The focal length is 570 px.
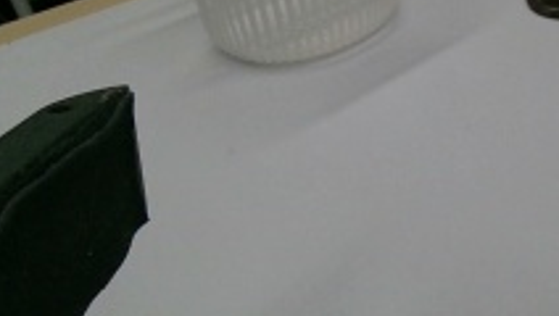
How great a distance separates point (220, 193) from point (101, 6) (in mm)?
264

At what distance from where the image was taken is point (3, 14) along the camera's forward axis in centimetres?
168.2

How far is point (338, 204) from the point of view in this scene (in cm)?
24.0

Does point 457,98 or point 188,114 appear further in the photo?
point 188,114

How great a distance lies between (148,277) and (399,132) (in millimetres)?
125

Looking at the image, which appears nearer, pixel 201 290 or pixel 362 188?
pixel 201 290

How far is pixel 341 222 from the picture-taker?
231 millimetres

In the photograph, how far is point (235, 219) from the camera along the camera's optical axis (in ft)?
0.803

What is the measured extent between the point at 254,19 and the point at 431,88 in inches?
4.13

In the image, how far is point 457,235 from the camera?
21.3 centimetres

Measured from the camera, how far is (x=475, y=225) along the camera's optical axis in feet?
0.705

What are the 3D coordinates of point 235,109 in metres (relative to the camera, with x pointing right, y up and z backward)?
(-0.022, 0.026, -0.310)

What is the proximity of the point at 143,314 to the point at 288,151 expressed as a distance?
0.314 feet

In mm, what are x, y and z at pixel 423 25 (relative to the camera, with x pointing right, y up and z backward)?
(91, 85, -350)

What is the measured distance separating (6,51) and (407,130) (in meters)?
0.291

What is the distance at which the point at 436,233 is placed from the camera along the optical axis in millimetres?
216

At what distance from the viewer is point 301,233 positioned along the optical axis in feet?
0.758

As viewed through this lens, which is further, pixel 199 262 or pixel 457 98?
pixel 457 98

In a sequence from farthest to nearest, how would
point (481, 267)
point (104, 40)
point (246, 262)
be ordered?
1. point (104, 40)
2. point (246, 262)
3. point (481, 267)

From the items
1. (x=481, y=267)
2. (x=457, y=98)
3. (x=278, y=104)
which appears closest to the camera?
(x=481, y=267)

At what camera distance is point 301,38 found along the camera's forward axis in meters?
0.322

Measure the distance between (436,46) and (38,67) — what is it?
25.2 centimetres

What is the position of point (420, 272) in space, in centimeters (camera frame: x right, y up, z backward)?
(5.1, -4.1, -20.4)
